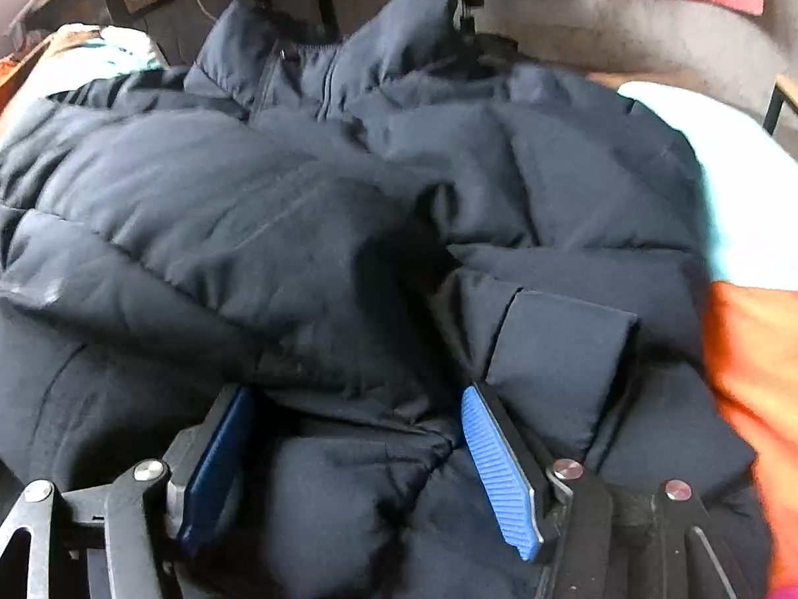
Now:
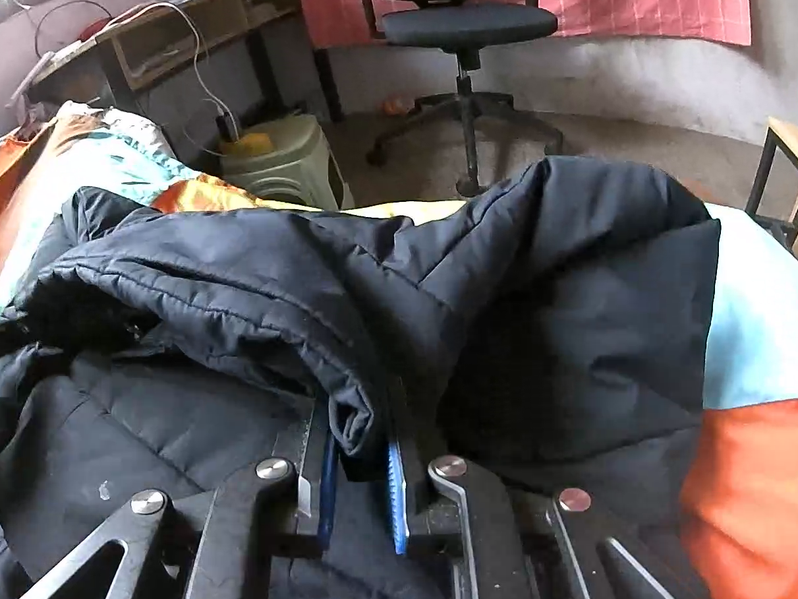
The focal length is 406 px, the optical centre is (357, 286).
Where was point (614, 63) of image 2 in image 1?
[621, 17]
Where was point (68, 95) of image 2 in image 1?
[66, 20]
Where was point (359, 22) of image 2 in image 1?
out of view
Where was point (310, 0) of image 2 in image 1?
out of view
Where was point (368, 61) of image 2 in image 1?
[371, 0]
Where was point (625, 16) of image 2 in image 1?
out of view
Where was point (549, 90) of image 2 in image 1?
[554, 38]
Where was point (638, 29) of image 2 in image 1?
out of view
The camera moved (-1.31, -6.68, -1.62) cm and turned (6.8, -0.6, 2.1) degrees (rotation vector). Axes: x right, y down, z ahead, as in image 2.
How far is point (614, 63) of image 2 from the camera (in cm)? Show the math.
In image 1: (621, 17)
Lens distortion: too large to triangulate
Depth ≈ 116.1 cm
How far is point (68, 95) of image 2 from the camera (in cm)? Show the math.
In image 1: (66, 20)
Lens distortion: too large to triangulate
Depth ≈ 65.5 cm
